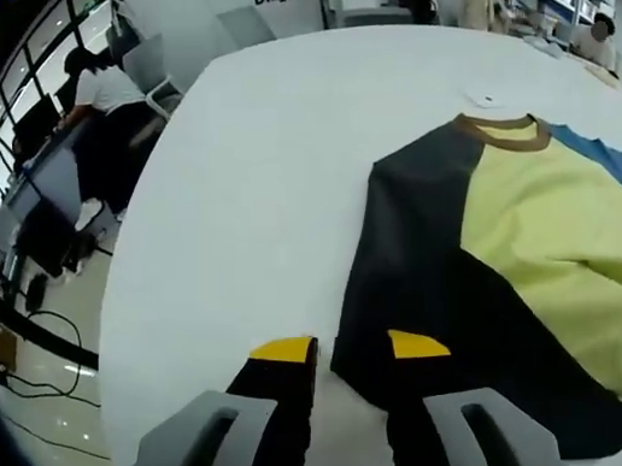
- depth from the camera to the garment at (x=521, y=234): 134 mm.
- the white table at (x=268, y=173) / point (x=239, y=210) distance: 44 mm.
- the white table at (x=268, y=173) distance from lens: 225 mm.
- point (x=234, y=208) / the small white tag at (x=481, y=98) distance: 335 mm.
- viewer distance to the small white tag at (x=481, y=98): 253 mm.
